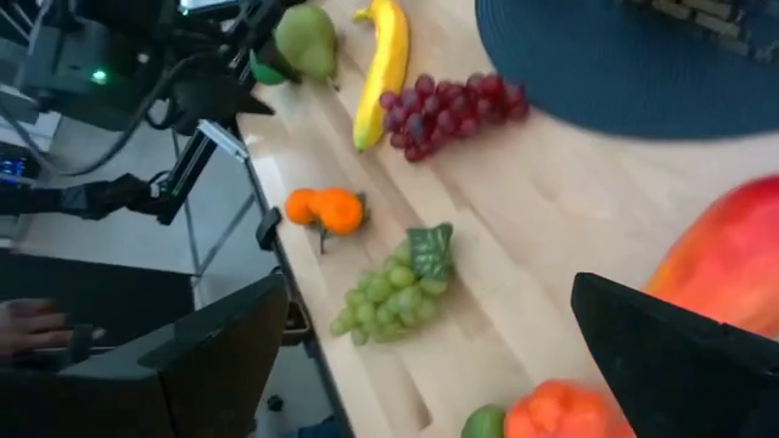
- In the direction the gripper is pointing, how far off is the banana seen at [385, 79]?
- 0.341 m
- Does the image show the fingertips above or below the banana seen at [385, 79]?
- below
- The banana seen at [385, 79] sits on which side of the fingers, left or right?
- left
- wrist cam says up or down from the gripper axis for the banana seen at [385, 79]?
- up
